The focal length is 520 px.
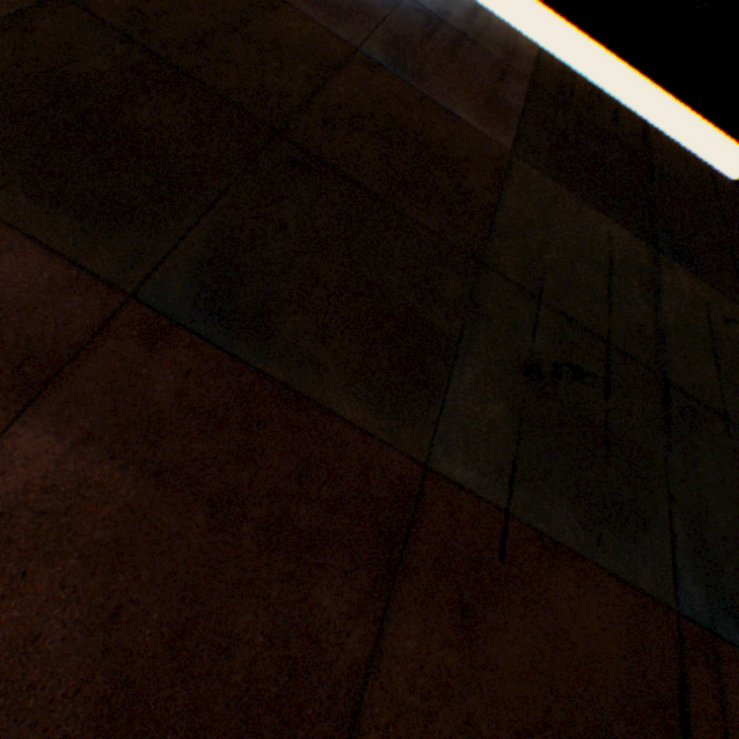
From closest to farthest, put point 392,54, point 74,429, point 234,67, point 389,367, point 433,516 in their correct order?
1. point 74,429
2. point 433,516
3. point 389,367
4. point 234,67
5. point 392,54

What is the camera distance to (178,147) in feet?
8.81

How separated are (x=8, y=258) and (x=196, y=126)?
1304mm

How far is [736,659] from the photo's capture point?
282 centimetres

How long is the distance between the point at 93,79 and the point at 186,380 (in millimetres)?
1845

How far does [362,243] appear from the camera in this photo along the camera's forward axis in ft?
9.77

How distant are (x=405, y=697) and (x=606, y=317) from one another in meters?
2.76

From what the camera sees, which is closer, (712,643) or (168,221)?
(168,221)

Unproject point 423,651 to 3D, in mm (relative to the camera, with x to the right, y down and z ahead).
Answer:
(200, 1054, 2129)

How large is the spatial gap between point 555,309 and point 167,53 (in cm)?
297

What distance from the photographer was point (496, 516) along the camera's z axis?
2.55 m

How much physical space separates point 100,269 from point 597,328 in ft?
10.1

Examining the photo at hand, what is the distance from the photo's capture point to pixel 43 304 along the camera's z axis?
2025 millimetres

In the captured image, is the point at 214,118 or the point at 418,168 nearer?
the point at 214,118

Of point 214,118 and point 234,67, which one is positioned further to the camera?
point 234,67

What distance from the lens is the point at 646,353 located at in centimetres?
373

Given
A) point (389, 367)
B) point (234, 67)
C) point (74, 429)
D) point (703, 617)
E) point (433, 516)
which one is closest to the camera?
point (74, 429)

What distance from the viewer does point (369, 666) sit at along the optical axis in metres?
2.02

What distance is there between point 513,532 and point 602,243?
270 cm

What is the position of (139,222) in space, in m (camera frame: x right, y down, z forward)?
(-1.09, -0.70, 2.38)

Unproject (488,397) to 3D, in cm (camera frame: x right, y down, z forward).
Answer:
(64, 13, 287)

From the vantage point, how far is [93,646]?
66.0 inches

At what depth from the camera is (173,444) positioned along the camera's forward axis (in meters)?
2.03
